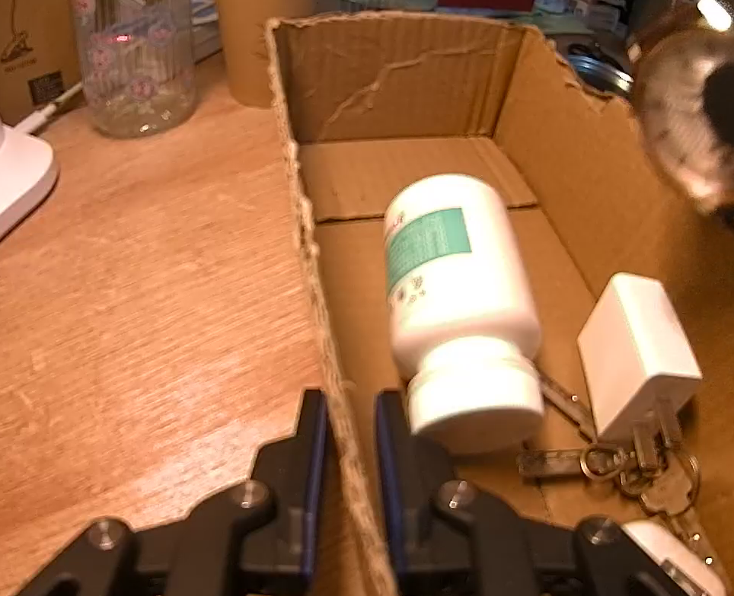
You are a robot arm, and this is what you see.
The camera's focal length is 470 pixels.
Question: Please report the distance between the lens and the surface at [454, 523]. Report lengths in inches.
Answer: The surface at [454, 523] sits about 2.9 in away.

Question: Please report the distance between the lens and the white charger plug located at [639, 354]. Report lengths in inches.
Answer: The white charger plug located at [639, 354] sits about 4.5 in away.

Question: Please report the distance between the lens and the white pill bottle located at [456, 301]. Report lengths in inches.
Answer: The white pill bottle located at [456, 301] sits about 4.5 in away.

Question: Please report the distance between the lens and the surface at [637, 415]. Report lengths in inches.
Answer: The surface at [637, 415] sits about 4.7 in away.

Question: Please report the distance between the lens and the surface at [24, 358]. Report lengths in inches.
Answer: The surface at [24, 358] sits about 5.0 in away.

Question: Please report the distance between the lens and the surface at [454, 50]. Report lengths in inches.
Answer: The surface at [454, 50] sits about 7.5 in away.

